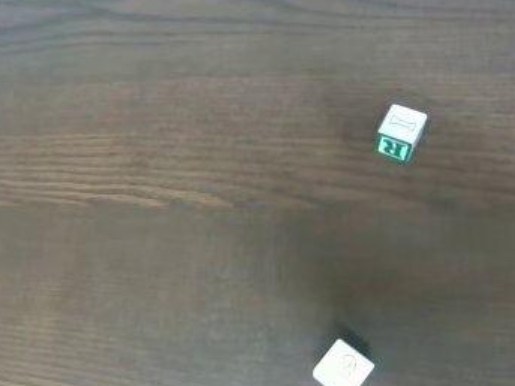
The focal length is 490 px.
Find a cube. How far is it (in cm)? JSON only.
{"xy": [403, 126], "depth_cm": 38.6}
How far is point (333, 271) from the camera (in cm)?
38.7
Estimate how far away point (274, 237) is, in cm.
40.7
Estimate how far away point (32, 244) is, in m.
0.450
